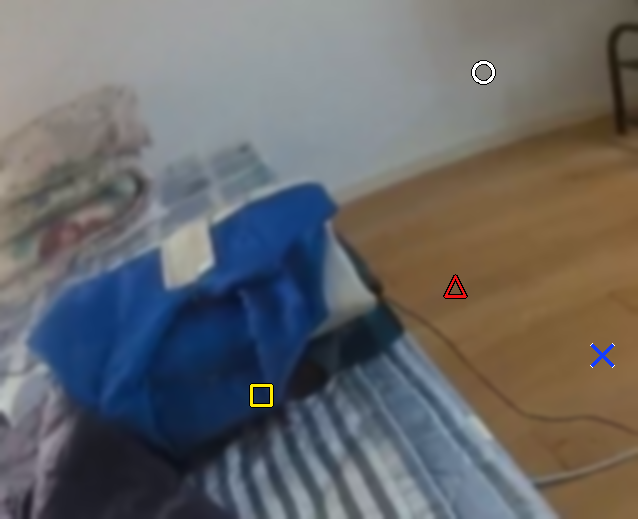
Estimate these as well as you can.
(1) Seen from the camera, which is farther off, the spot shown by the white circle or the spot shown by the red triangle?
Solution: Looks like the spot shown by the white circle.
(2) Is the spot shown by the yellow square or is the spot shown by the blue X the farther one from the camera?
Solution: The spot shown by the blue X is further.
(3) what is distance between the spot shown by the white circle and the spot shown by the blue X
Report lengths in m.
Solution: I get 1.13 meters.
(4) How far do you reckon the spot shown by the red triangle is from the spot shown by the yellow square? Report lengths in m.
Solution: Around 0.79 meters.
